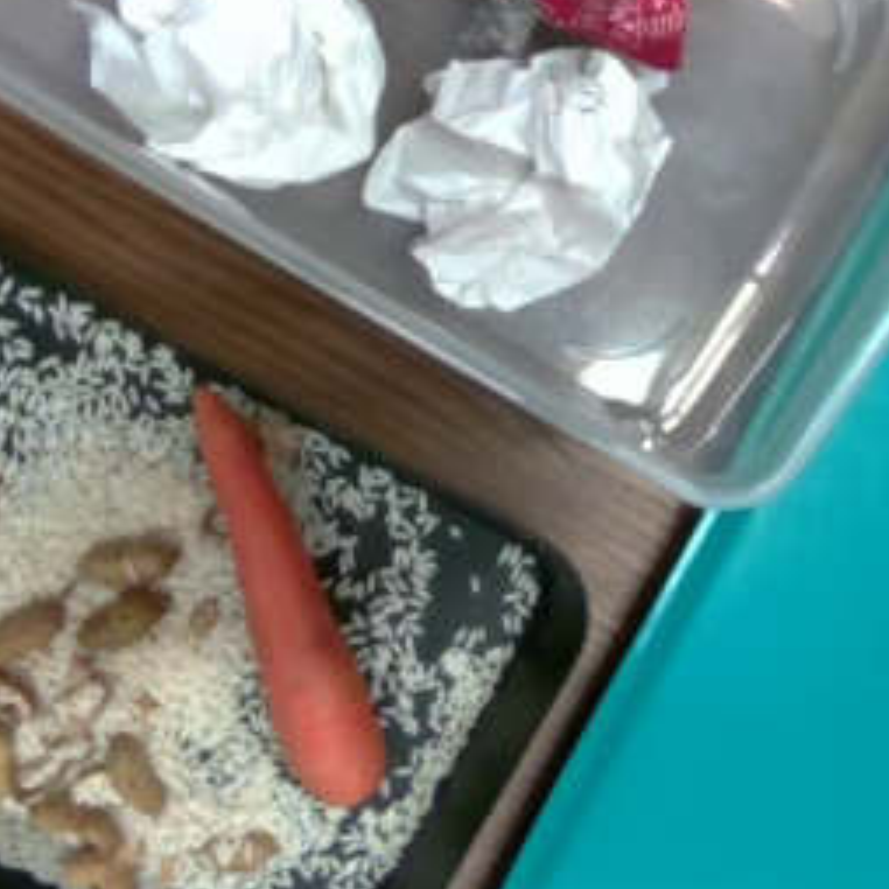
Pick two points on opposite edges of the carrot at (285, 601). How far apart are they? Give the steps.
Real size ≈ 12.6 cm
Endpoints: (216, 393), (352, 802)
Apparent size = √((352 − 216)² + (802 − 393)²) = 431 px
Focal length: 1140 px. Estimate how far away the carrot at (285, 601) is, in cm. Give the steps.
Distance = focal length × real size ÷ apparent size = 1140 × 12.6 ÷ 431 = 33.3 cm
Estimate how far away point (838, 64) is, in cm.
35.6
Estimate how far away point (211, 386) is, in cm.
34.8
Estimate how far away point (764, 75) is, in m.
0.354
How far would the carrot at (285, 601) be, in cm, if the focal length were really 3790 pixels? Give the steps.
Distance = focal length × real size ÷ apparent size = 3790 × 12.6 ÷ 431 = 110.8 cm
